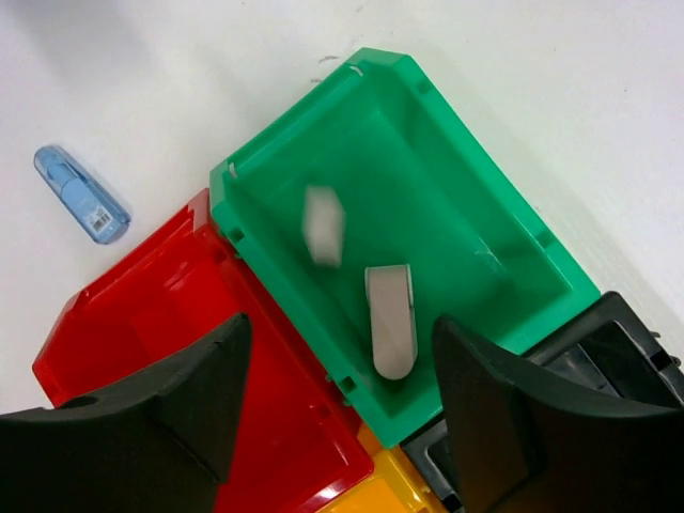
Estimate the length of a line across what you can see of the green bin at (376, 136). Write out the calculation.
Physical size ≈ 11.8 cm
Edges: (293, 322), (493, 162)
Size in the image = sqrt((493 - 293)^2 + (322 - 162)^2) = 256 px
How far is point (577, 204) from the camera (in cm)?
25.8
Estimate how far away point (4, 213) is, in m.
0.304
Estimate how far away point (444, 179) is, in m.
0.244
